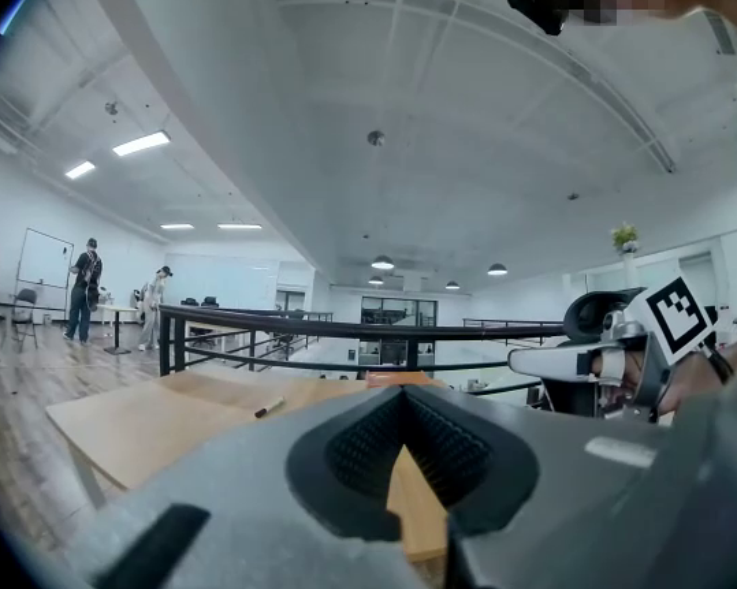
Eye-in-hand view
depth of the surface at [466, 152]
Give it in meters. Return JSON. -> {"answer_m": 2.508}
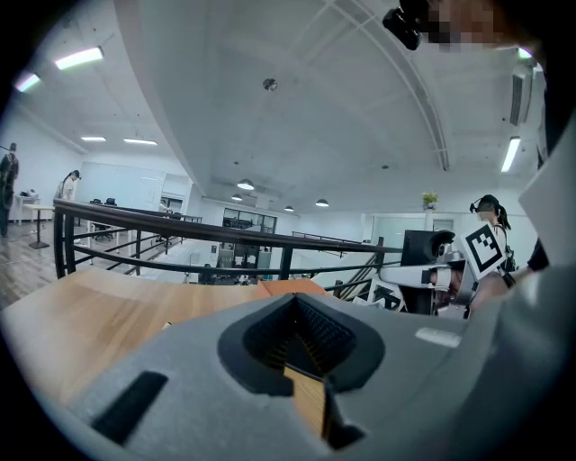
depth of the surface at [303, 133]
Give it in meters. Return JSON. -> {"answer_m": 2.959}
